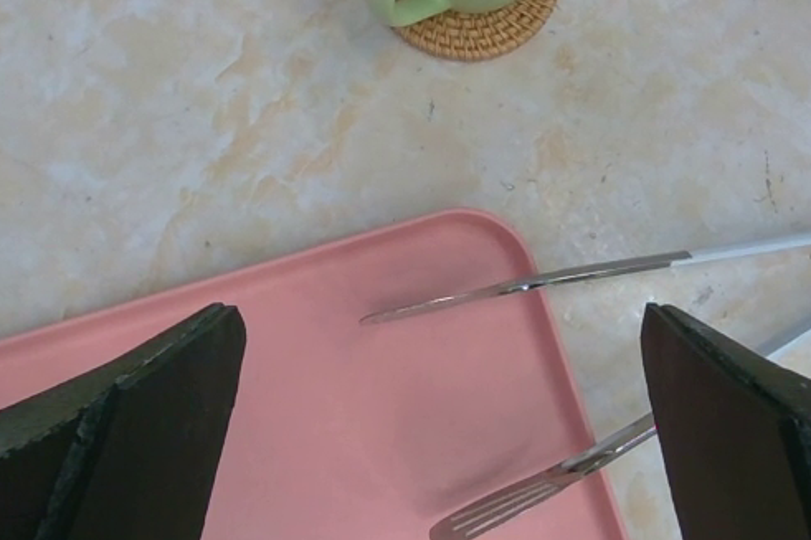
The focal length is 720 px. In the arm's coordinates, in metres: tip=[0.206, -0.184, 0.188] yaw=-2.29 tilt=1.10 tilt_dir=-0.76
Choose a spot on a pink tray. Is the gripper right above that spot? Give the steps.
Pink tray: at (400, 413)
Spot straight below the gripper: (407, 363)
Error right in the picture ≈ -0.002 m
Error up in the picture ≈ -0.022 m
Picture right, in the arm's axes = (cos(yaw), sin(yaw)) = (cos(-2.29), sin(-2.29)) = (-0.659, -0.752)
Picture up, in the arm's axes = (-sin(yaw), cos(yaw)) = (0.752, -0.659)
Move = error right × picture right + error up × picture up = -0.002 × (-0.659, -0.752) + (-0.022) × (0.752, -0.659) = (-0.015, 0.016) m
Goal = tip + move = (0.206, -0.184) + (-0.015, 0.016) = (0.191, -0.168) m
Distance to move = √((-0.015)² + 0.016²) = 0.022 m
Lined up (within 0.02 m)? 0.022 ≥ 0.02, so no
